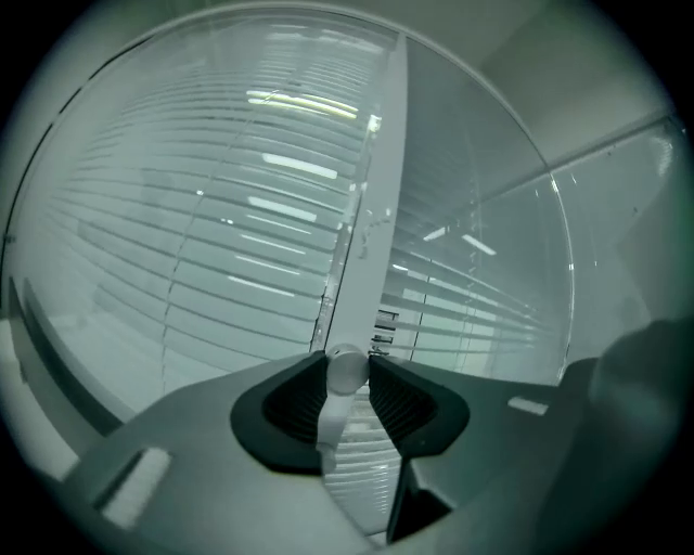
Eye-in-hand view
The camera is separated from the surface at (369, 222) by 125 millimetres.
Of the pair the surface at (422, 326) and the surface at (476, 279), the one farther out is the surface at (476, 279).
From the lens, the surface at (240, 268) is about 127 millimetres away.
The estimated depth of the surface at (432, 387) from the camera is 54 millimetres.
